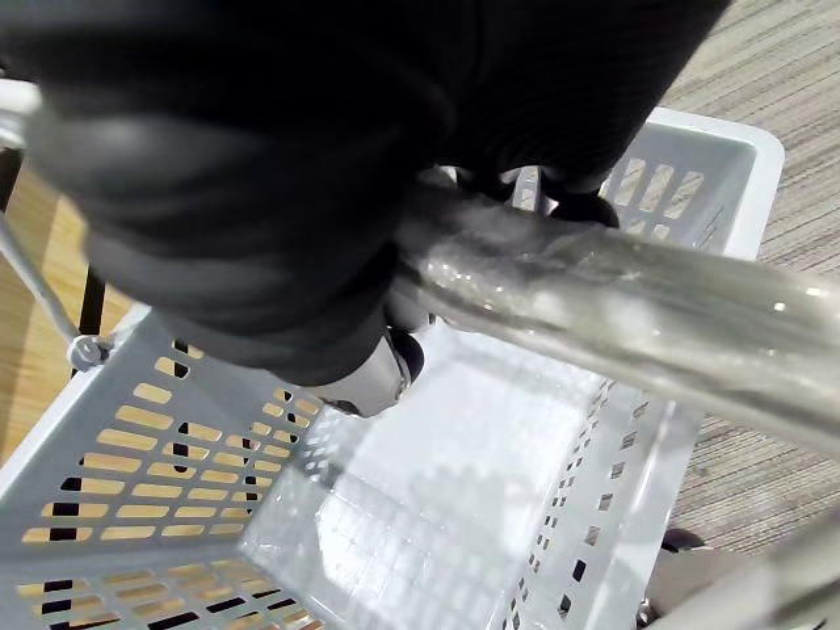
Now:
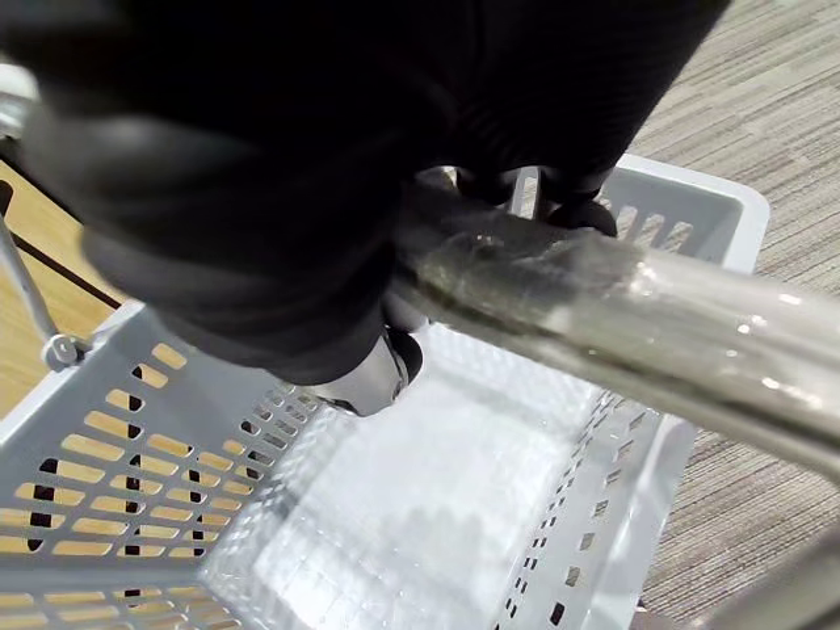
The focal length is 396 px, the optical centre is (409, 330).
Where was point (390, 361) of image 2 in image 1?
on the gripper
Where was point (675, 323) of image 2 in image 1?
moved
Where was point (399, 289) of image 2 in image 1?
on the gripper
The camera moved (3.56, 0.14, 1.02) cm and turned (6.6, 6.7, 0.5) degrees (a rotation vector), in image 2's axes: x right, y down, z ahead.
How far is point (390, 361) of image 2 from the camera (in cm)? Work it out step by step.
Same point in image 1: it moves with the camera, so can't triangulate
Depth by eye ~ 9.9 cm
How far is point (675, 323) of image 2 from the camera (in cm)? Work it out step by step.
Same point in image 1: it moved, so can't triangulate
Depth by eye ~ 5.7 cm
